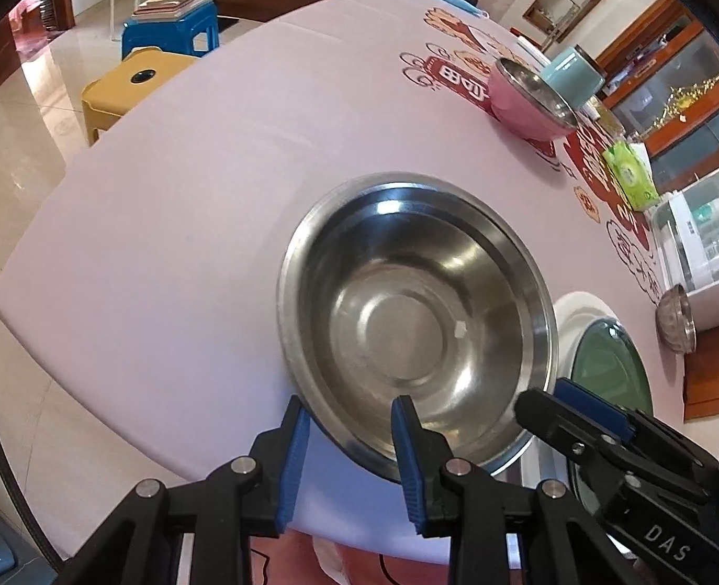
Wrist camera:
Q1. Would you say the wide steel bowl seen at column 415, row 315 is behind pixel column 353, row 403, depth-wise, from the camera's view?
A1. yep

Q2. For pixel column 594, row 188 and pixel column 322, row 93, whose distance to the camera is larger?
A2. pixel column 594, row 188

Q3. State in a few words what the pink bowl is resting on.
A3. the table

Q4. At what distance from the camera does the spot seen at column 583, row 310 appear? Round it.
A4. ~0.22 m

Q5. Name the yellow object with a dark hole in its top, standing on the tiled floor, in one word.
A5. stool

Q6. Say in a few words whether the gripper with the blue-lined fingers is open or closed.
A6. it is open

